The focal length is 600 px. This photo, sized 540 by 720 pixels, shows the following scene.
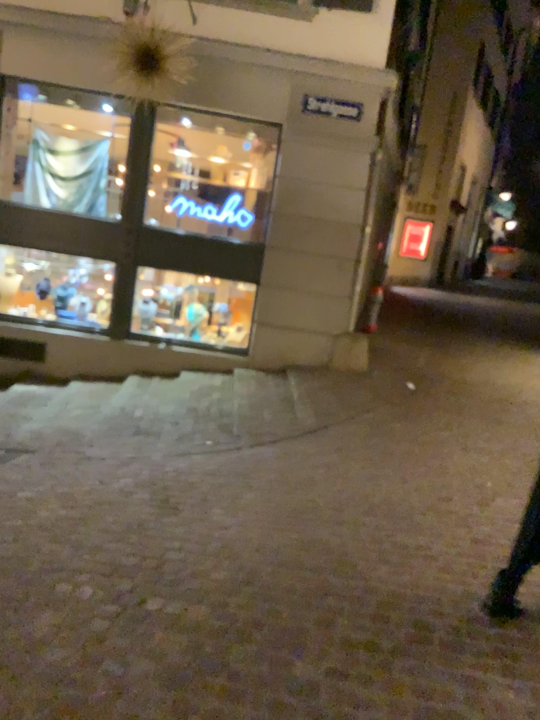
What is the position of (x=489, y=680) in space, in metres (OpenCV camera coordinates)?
(0.76, 1.13, 2.09)

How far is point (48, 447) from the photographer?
15.8ft

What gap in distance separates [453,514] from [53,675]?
7.75ft

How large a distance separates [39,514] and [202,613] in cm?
140

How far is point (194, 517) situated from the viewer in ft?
11.2

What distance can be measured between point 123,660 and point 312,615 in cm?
75

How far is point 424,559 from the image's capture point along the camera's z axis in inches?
117

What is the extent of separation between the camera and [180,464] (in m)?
4.43

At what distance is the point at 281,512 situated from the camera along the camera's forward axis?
11.6 feet

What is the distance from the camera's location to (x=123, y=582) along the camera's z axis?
2.64 metres

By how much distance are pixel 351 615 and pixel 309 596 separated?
0.71ft

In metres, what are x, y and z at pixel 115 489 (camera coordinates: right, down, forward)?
(-0.98, 0.87, 3.85)

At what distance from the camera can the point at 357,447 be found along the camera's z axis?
16.0 ft

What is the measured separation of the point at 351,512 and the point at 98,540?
4.74ft

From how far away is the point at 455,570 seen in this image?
286 centimetres

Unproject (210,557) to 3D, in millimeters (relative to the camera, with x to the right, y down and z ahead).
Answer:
(-281, 990, 2924)

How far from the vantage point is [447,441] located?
4.99 m
